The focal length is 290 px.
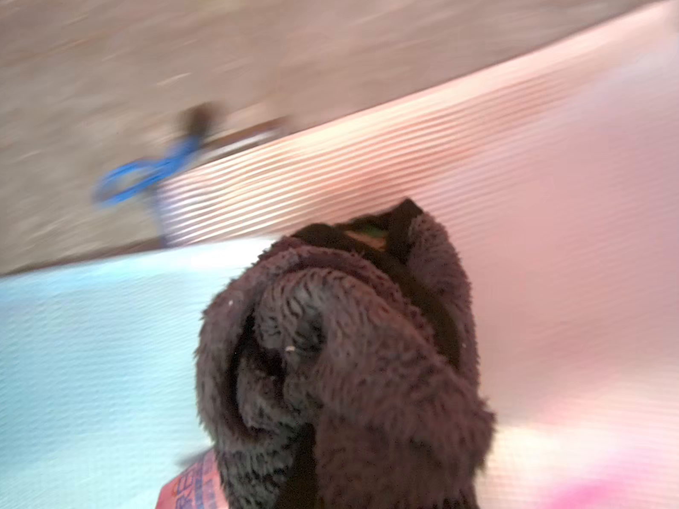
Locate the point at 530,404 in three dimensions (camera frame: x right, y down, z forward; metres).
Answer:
(0.078, 0.057, 0.113)

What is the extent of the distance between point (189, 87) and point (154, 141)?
1.19 inches

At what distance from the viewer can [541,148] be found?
12.3 centimetres

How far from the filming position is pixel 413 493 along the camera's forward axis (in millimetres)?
50

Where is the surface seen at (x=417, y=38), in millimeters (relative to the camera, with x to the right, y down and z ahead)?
(38, -97, 135)

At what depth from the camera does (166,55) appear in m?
0.150

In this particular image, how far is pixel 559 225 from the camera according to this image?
0.118 metres

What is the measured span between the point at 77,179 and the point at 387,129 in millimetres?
152

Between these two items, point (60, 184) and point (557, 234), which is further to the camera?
point (60, 184)

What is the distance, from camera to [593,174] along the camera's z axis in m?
0.119

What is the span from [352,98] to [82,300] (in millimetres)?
152

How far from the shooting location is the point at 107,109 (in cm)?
15.0

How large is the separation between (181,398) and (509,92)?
0.636 feet

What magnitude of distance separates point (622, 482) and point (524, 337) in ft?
0.202

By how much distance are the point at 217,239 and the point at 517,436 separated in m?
0.150

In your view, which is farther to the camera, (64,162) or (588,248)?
(64,162)

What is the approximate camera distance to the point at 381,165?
131 mm

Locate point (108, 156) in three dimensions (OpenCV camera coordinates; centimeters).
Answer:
(-11.2, -4.4, 14.7)

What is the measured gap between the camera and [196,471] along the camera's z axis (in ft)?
0.397

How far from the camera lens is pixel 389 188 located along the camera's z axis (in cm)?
12.9
